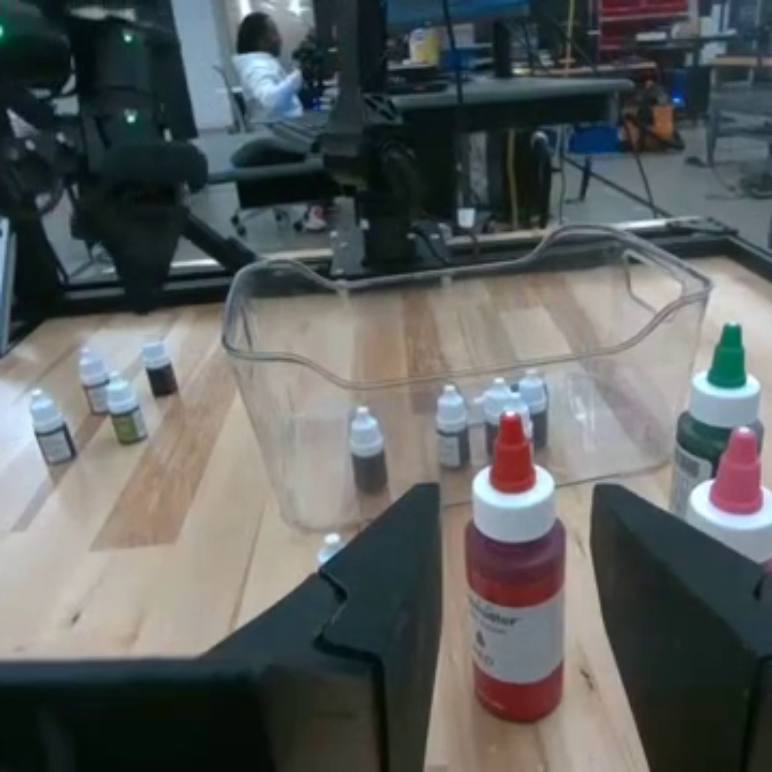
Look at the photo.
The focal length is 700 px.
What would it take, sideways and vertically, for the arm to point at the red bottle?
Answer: 1.1 cm to the right, 6.6 cm down.
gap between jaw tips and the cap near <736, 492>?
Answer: 13.3 cm.
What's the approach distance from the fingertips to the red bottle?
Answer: 9.4 cm.
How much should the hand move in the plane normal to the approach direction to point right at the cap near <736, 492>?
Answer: 7.8 cm to the right, 5.0 cm down.
